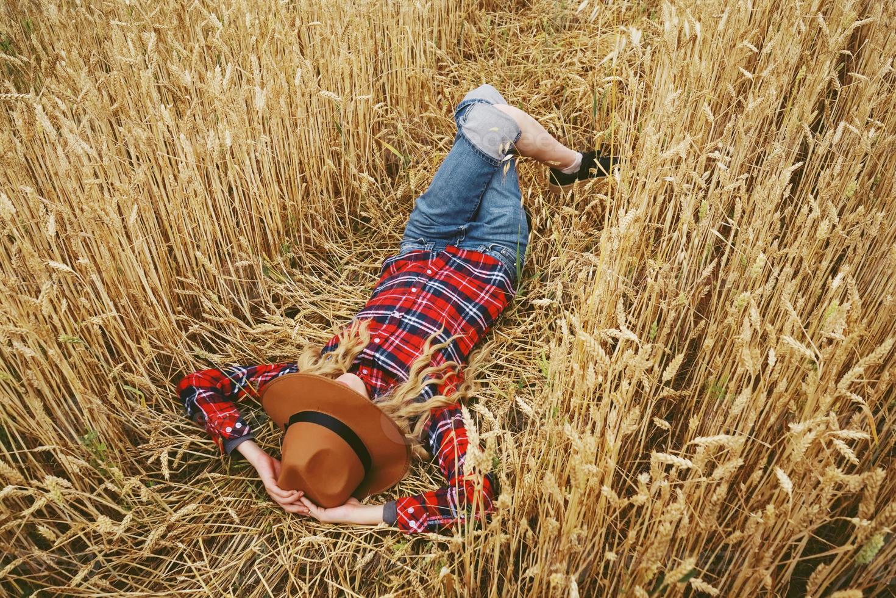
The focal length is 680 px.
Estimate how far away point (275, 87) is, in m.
1.833
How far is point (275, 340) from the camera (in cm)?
186.3
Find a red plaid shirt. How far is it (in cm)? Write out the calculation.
Location: (387, 364)
Endpoints: (223, 450), (514, 291)
Span in pixels = sqrt((514 - 223)^2 + (450 - 291)^2) = 332 px
Physical span ≈ 80.4 cm
Distance from the camera = focal length * physical span / span in pixels = 680 * 80.4 / 332 = 164.7 cm
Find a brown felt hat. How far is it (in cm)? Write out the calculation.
Location: (334, 440)
Endpoints: (266, 385), (392, 485)
Span in pixels = sqrt((392 - 266)^2 + (485 - 385)^2) = 161 px
Physical span ≈ 34.0 cm
Distance from the camera = focal length * physical span / span in pixels = 680 * 34.0 / 161 = 143.6 cm
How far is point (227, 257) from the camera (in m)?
1.811
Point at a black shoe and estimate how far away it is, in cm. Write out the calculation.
Location: (583, 171)
Endpoints: (547, 185), (618, 157)
Span in pixels = sqrt((618 - 547)^2 + (185 - 157)^2) = 76 px
Physical span ≈ 21.3 cm
Distance from the camera = focal length * physical span / span in pixels = 680 * 21.3 / 76 = 190.6 cm
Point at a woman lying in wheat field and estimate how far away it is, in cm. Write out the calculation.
Location: (400, 343)
Endpoints: (293, 512), (537, 124)
Span in pixels = sqrt((537 - 293)^2 + (512 - 124)^2) = 458 px
Physical span ≈ 108.3 cm
Distance from the camera = focal length * physical span / span in pixels = 680 * 108.3 / 458 = 160.8 cm
